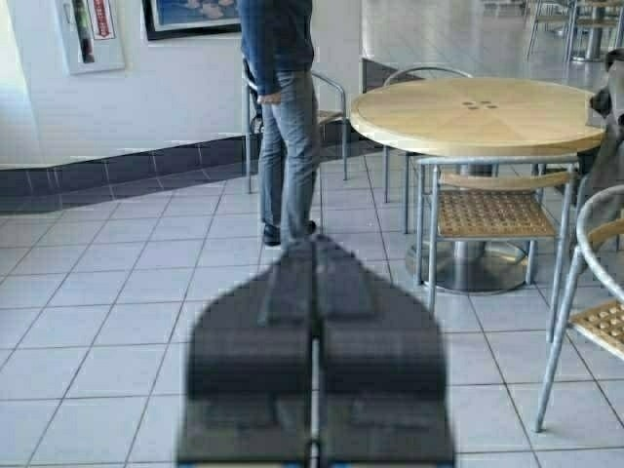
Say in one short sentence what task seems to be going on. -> The gripper seems to be moving through a seating area while a person stands nearby.
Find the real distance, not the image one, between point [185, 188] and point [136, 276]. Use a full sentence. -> As the crow flies, point [185, 188] to point [136, 276] is 2.7 feet.
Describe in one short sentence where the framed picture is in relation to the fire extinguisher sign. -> The framed picture is on the wall to the right of the sign.
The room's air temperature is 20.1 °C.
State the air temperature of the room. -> 20.1 °C
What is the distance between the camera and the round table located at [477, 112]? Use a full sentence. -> The range from the camera to the round table located at [477, 112] is 6.6 feet.
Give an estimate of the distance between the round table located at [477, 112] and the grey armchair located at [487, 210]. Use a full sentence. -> Between the round table located at [477, 112] and the grey armchair located at [487, 210], the distance is 1.0 feet.
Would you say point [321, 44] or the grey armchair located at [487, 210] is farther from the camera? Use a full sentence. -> Of point [321, 44] and the grey armchair located at [487, 210], the more distant from the viewpoint is point [321, 44].
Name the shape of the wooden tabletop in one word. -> Round
